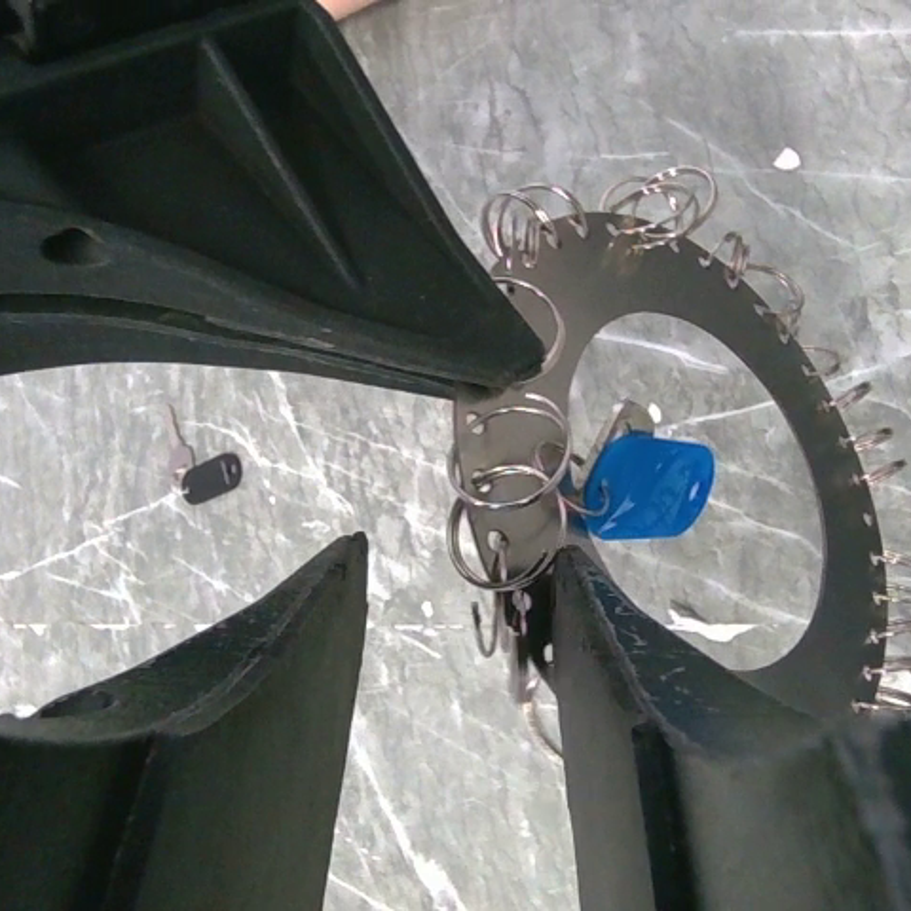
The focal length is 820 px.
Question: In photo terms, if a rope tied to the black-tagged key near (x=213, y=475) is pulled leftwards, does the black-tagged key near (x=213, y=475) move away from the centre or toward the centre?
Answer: away from the centre

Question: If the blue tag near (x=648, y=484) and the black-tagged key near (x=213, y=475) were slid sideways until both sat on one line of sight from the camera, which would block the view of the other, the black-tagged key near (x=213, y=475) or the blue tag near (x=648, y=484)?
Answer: the blue tag

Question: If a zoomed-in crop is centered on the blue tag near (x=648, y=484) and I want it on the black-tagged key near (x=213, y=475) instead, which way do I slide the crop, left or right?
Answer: left

